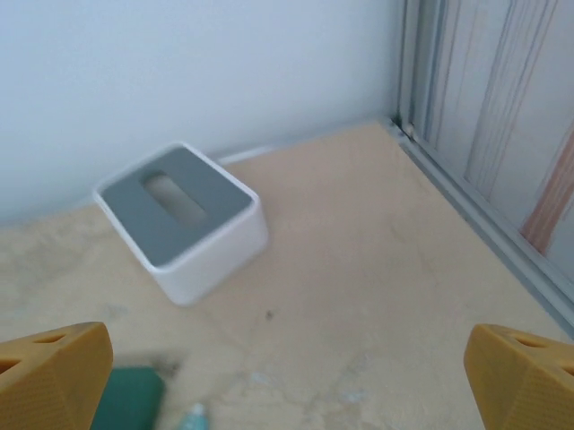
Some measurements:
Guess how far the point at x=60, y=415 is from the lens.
7.6 cm
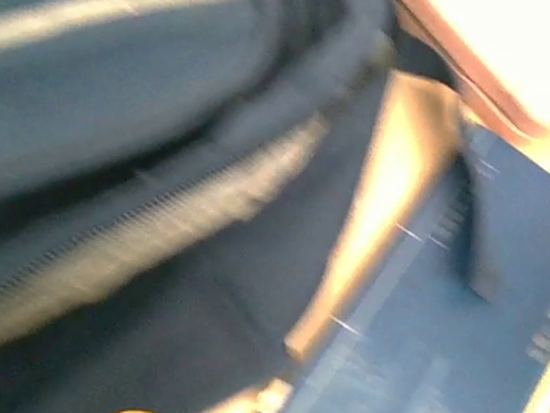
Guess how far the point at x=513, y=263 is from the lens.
24.2 cm
